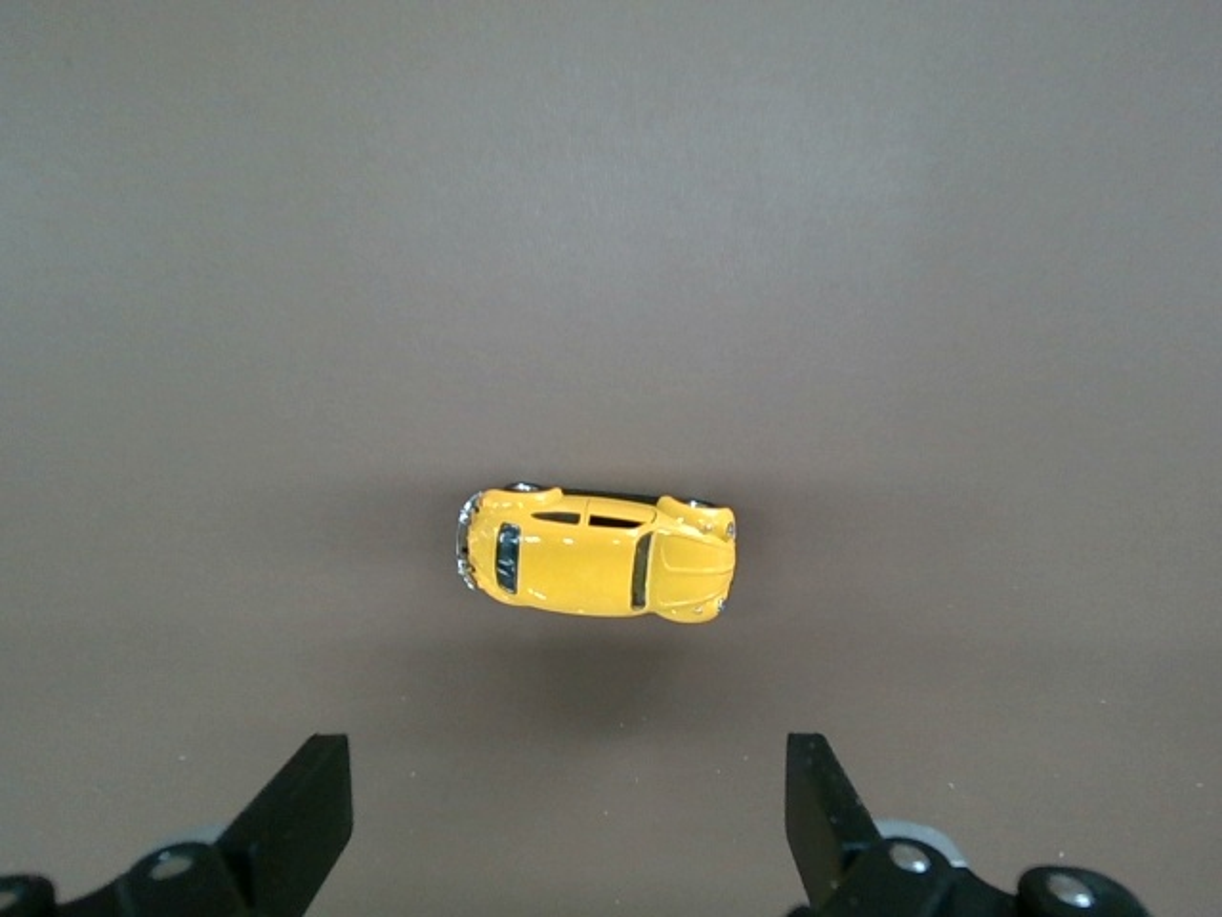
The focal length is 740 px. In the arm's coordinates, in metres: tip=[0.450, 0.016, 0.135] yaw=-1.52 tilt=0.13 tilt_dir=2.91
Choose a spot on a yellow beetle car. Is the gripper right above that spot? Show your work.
Yellow beetle car: at (575, 553)
Going straight down, the gripper lands at: (598, 576)
Error right in the picture ≈ -0.009 m
Error up in the picture ≈ 0.008 m
Picture right, in the arm's axes = (cos(yaw), sin(yaw)) = (cos(-1.52), sin(-1.52)) = (0.051, -0.999)
Picture up, in the arm's axes = (-sin(yaw), cos(yaw)) = (0.999, 0.051)
Move = error right · picture right + error up · picture up = -0.009 · (0.051, -0.999) + 0.008 · (0.999, 0.051) = (0.008, 0.009) m
New position = tip + move = (0.450, 0.016) + (0.008, 0.009) = (0.458, 0.025) m
Length of the move = √(0.008² + 0.009²) = 0.012 m
Lined up (within 0.02 m)? 0.012 < 0.02, so yes
